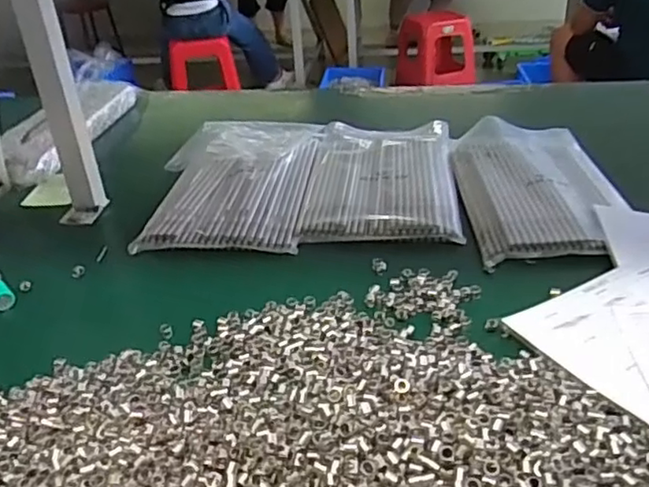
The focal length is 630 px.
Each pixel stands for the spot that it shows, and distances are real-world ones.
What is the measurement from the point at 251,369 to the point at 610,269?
35.8 cm

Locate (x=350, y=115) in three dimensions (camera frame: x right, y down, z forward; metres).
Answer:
(0.047, -0.231, 1.133)

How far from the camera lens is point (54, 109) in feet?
2.45

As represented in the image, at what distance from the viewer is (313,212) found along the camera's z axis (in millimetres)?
742

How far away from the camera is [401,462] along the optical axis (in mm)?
414

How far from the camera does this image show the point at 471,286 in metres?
0.60

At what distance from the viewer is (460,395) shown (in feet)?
1.50

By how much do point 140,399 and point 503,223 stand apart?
1.362 feet

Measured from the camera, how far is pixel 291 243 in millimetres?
698

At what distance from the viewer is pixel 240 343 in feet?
1.82

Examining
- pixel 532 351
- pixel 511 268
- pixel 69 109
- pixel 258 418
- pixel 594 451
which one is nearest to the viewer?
pixel 594 451

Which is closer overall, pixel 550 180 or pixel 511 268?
pixel 511 268

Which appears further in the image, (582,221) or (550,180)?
(550,180)

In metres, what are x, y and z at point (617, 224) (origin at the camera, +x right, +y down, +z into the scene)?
(0.319, -0.020, 0.671)

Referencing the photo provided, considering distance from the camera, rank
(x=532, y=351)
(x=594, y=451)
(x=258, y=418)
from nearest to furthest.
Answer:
(x=594, y=451) < (x=258, y=418) < (x=532, y=351)

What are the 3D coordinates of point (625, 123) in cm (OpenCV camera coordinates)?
(63.8, -25.4, 130.1)

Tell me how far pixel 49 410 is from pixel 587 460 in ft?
1.27

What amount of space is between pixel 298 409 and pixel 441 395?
0.344 ft

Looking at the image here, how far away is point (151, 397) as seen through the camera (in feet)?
1.62

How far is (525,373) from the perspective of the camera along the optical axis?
1.576 feet

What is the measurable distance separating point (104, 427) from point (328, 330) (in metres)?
0.20

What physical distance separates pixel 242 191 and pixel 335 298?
0.24 m

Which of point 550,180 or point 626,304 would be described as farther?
point 550,180
